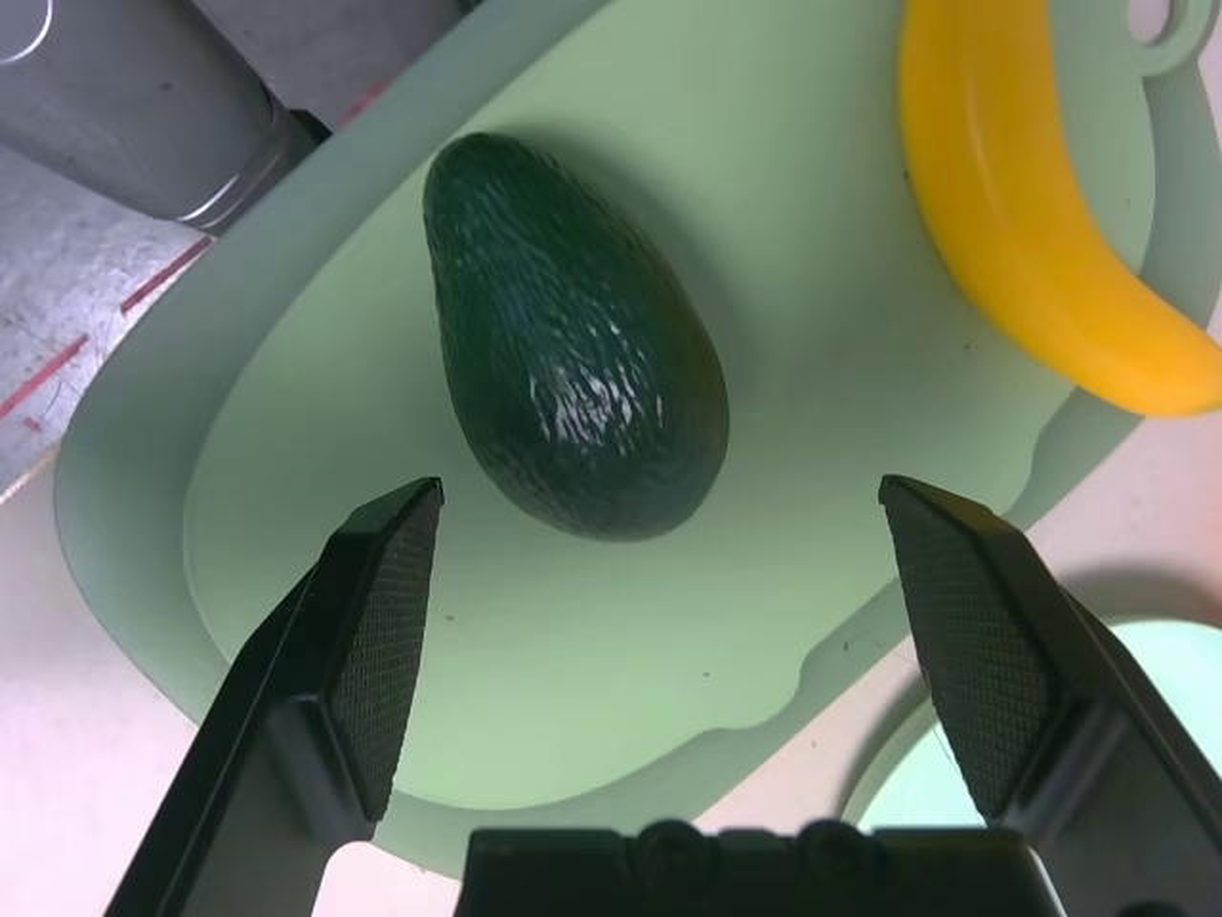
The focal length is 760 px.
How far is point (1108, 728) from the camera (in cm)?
7.1
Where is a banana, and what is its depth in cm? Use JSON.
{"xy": [1020, 243], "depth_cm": 19.1}
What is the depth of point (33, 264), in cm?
81.6
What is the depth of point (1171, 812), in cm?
6.5
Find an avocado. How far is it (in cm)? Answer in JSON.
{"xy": [583, 371], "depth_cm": 14.8}
